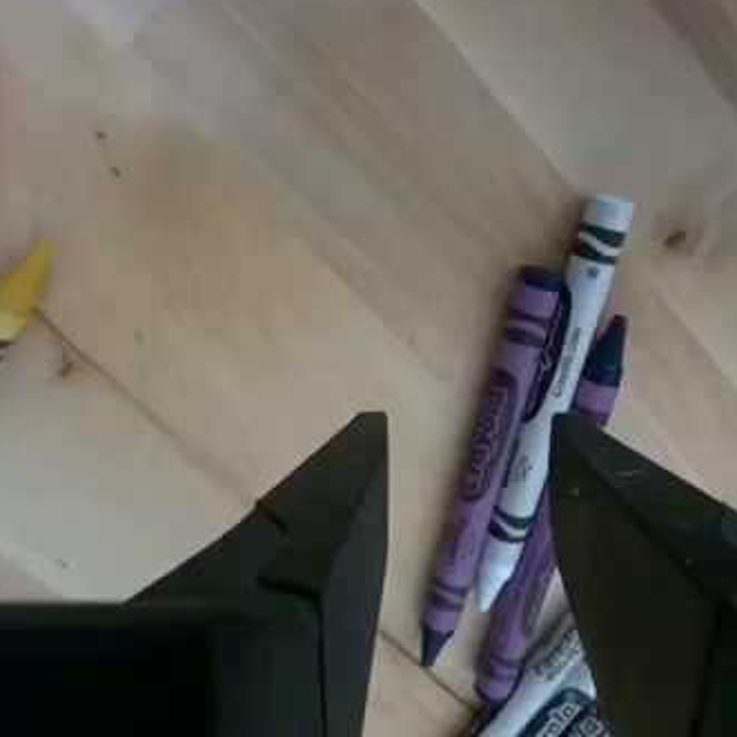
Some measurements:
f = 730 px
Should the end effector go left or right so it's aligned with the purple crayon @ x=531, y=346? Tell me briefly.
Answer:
In the photo, the purple crayon @ x=531, y=346 is found to the right of the gripper.
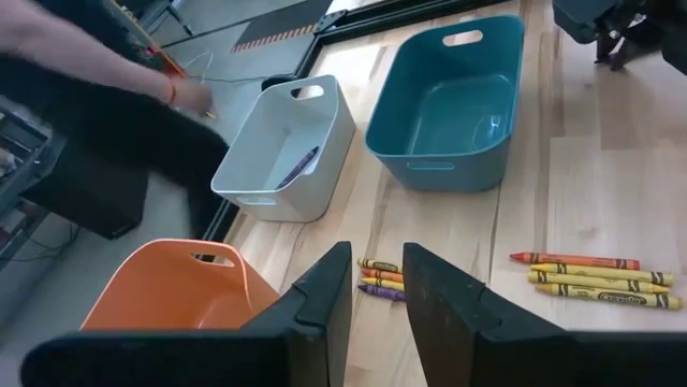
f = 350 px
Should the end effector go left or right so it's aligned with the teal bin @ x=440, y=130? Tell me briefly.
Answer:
In the photo, the teal bin @ x=440, y=130 is found to the right of the gripper.
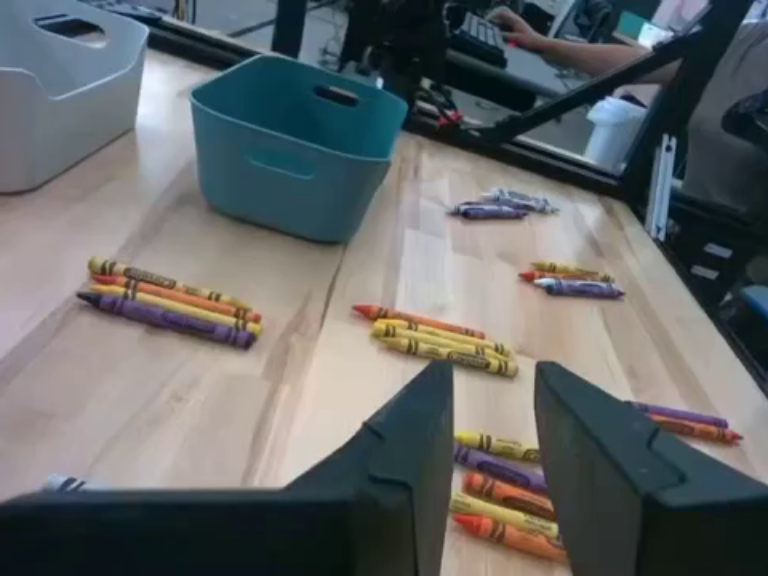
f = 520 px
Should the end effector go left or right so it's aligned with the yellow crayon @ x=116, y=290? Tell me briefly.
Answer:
In the photo, the yellow crayon @ x=116, y=290 is found to the left of the gripper.
